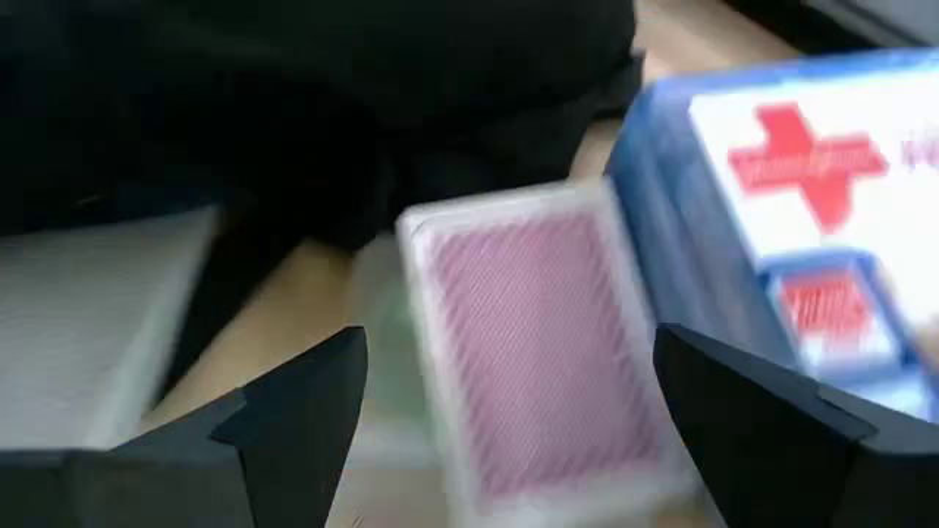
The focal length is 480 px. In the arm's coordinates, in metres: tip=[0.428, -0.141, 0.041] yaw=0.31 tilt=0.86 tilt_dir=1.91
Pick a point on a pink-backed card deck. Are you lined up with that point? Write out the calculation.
Pink-backed card deck: pixel (536, 352)
Where the gripper would land if lowered straight down: (513, 369)
Gap right in the image ≈ 0.007 m
Gap up in the image ≈ 0.004 m
Image right, in the arm's axes = (cos(yaw), sin(yaw)) = (cos(0.31), sin(0.31)) = (0.952, 0.305)
Image up, in the arm's axes = (-sin(yaw), cos(yaw)) = (-0.305, 0.952)
Move = gap right × image right + gap up × image up = 0.007 × (0.952, 0.305) + 0.004 × (-0.305, 0.952) = (0.005, 0.006) m
Goal = tip + move = (0.428, -0.141) + (0.005, 0.006) = (0.433, -0.135) m
Distance to move = √(0.005² + 0.006²) = 0.008 m
Lined up (within 0.02 m)? 0.008 < 0.02, so yes
